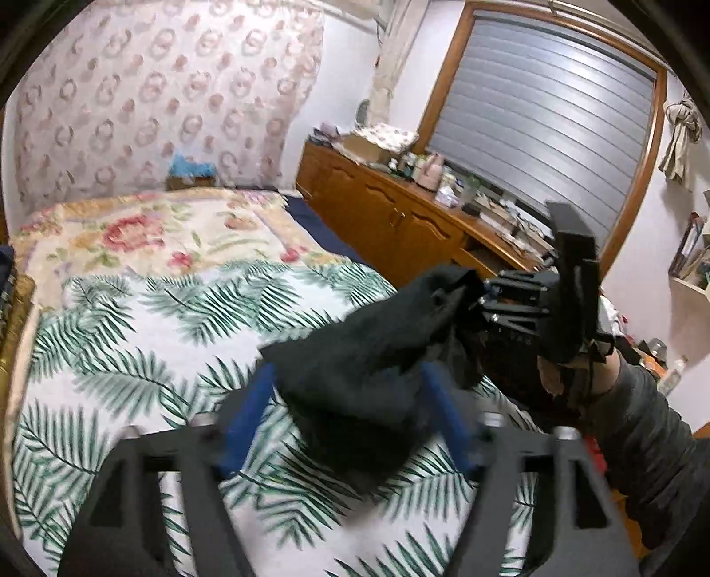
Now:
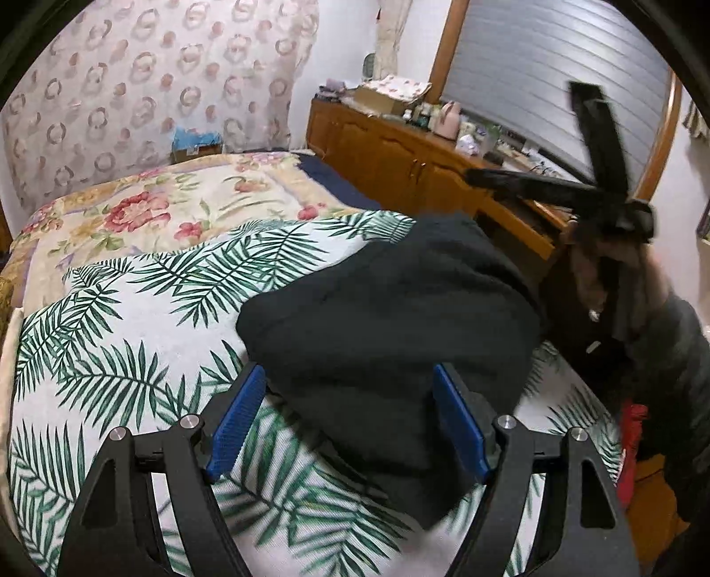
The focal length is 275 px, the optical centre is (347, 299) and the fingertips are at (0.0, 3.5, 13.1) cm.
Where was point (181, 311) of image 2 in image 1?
[184, 332]
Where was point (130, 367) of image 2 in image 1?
[142, 369]
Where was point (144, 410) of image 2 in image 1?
[153, 402]
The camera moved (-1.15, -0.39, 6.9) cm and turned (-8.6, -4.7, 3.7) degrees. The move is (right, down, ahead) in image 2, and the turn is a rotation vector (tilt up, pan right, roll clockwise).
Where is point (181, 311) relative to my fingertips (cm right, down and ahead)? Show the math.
Same point in image 1: (184, 332)
Lens distortion: too large to triangulate
Estimated depth ≈ 19.0 cm
Right of the camera ≈ -13.2 cm
Down from the camera ≈ 1.0 cm
Offset = (right, down, depth) - fingertips = (-13.2, 1.0, 19.0) - (0.0, 3.5, 13.1) = (-13.2, -2.5, 5.9) cm
If I closed now, would that point be between the fingertips? no
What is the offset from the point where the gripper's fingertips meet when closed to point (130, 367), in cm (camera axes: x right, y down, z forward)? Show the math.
Same point in image 1: (142, 369)
Lens distortion: large, but it mostly cancels out here
With the camera's turn undone = (142, 369) rotated by (8.6, 4.7, -3.7) degrees = (183, 335)
Disparity in x = 183 - 130 = 53 px
Pixels from centre = 183 - 347 = -164 px
Depth = (focal length × move right - pixels from centre × move ahead) / disparity = (275 × (-1.15) - (-164) × 6.9) / 53 = (-316.25 - (-1131.6)) / 53 = 815.35 / 53 = 15.4 cm
Right of the camera ≈ -16.3 cm
Down from the camera ≈ 5.1 cm
Offset = (right, down, depth) - fingertips = (-16.3, 5.1, 15.4) - (0.0, 3.5, 13.1) = (-16.3, 1.6, 2.3) cm
If I closed now, would that point be between the fingertips? no
